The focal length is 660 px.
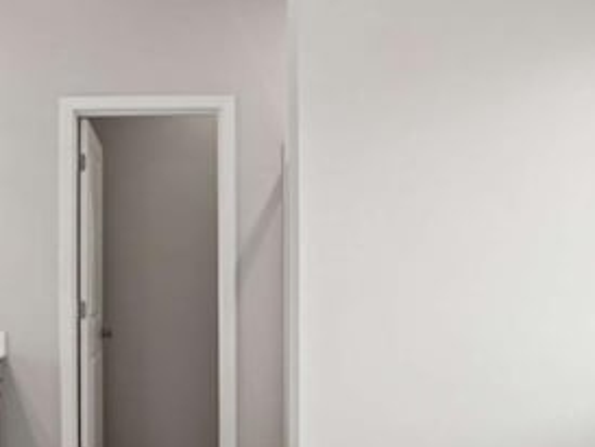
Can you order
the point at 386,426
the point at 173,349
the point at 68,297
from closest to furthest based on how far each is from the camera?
the point at 386,426 < the point at 68,297 < the point at 173,349

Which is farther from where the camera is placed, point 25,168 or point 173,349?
point 173,349

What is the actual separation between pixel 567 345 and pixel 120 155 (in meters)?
2.96

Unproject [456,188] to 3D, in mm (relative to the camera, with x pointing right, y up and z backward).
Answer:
(399, 84, -1942)

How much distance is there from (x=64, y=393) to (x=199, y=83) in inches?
62.9

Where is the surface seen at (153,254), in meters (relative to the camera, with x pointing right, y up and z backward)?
(-0.93, -0.19, -4.17)

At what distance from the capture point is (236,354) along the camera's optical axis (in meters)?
3.07

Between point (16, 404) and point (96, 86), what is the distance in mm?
1558

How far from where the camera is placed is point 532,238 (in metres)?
1.97

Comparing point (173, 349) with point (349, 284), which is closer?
point (349, 284)

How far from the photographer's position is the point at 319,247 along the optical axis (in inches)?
72.8

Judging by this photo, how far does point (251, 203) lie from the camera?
3159 millimetres

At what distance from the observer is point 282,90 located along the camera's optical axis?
3.24m

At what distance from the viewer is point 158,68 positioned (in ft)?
10.3

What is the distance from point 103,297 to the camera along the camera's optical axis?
13.3ft

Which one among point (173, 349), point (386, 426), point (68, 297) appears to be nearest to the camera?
point (386, 426)

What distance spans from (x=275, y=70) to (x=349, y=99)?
1.43m

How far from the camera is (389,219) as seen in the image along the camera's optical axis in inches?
74.7

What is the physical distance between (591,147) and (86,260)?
7.03ft

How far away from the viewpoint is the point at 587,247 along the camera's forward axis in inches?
78.7

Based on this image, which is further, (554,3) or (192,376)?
(192,376)

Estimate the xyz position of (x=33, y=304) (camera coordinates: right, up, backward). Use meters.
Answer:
(-1.24, -0.37, -2.90)

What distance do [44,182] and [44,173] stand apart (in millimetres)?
41
